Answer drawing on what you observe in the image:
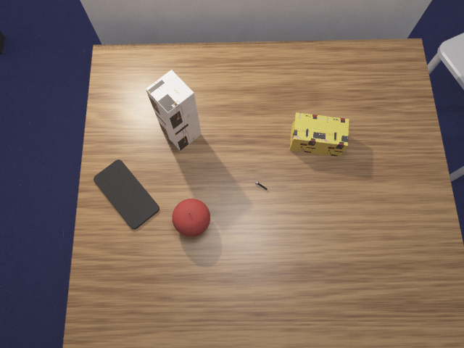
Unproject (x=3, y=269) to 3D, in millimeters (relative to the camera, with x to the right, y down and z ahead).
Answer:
(-915, 381, 1601)

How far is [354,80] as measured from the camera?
1009mm

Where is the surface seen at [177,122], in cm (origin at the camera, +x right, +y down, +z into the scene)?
(-11.2, -10.5, 82.2)

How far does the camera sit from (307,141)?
889mm

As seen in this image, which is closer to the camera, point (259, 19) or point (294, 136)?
point (294, 136)

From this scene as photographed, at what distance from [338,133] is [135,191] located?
475 millimetres

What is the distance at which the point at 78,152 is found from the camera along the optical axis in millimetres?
1758

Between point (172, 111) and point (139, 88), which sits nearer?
point (172, 111)

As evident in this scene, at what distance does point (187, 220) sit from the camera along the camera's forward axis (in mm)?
822

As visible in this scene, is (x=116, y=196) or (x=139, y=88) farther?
(x=139, y=88)

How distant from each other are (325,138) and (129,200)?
459 mm

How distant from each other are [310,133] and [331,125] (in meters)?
0.05

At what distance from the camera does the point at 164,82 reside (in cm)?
78.2

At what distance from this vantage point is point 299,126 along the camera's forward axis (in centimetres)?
89.4

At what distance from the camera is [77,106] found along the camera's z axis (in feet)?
6.00

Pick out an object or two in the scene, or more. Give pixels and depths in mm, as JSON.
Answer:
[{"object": "phone", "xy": [126, 194], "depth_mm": 907}]

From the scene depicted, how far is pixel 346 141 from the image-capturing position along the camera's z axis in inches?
34.74

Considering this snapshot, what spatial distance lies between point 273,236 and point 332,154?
23.9 cm
